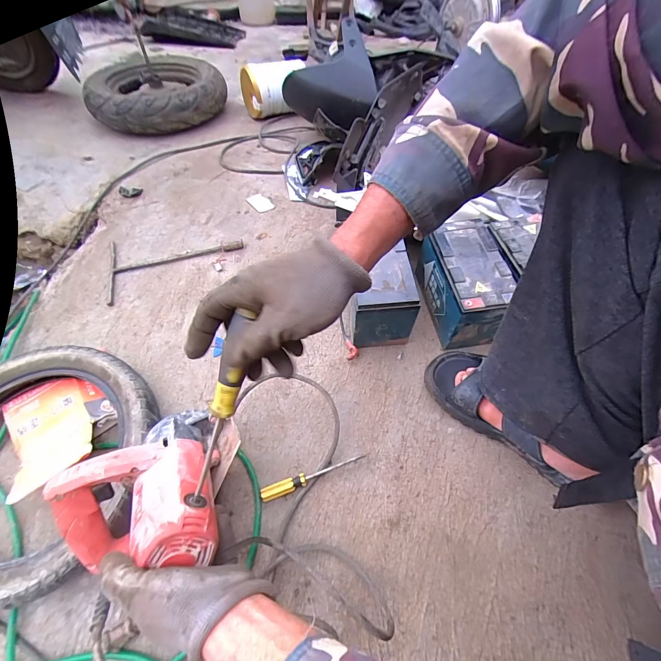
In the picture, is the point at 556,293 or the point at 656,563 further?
the point at 556,293

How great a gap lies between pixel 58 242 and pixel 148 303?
0.391m

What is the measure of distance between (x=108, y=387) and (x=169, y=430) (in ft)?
0.558

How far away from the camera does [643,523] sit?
208 mm

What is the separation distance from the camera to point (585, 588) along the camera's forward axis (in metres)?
0.429

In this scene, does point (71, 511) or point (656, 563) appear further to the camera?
point (71, 511)

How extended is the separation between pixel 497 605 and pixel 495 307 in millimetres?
389

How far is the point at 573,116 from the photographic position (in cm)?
23.8

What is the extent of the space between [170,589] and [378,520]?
11.38 inches

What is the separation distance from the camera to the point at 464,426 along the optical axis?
1.758 ft

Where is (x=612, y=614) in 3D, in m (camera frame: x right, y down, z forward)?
(0.343, 0.345, 0.415)

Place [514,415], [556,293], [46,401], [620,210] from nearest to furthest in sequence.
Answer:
[620,210]
[556,293]
[514,415]
[46,401]

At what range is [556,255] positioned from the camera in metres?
0.315

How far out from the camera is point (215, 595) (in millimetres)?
269

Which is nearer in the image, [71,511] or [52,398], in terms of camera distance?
[71,511]

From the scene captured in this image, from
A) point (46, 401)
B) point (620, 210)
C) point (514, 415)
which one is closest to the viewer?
point (620, 210)

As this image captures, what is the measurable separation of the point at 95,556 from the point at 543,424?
54.5 centimetres

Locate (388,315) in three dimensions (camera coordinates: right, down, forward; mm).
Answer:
(91, -24, 539)

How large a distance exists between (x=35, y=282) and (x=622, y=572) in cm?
125.7

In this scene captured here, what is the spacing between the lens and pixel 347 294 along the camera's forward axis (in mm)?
266

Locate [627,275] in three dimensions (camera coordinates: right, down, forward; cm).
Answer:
(22.6, -4.2, 26.1)

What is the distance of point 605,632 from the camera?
1.338 ft

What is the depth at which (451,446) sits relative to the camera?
0.524m
